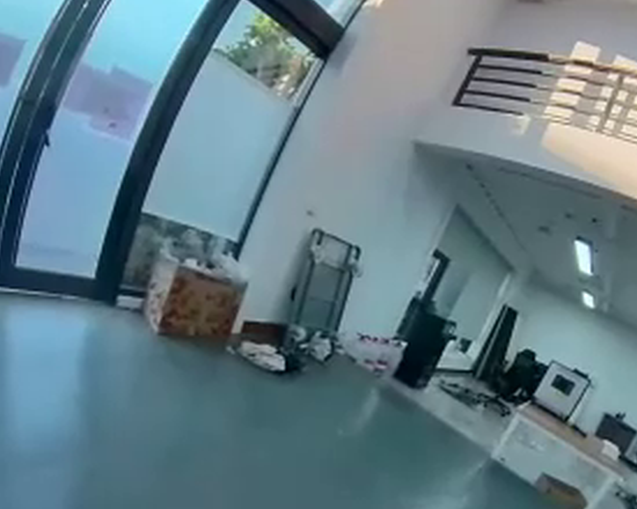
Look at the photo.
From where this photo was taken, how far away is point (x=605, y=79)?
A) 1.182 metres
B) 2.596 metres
B
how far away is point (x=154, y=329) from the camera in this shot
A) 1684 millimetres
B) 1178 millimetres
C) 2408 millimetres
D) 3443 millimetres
C
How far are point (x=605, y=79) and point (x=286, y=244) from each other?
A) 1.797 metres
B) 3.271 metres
B
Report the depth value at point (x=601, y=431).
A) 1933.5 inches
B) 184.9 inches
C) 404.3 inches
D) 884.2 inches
B
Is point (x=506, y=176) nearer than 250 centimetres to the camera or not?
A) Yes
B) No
B
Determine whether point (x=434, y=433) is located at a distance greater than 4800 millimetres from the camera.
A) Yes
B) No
B
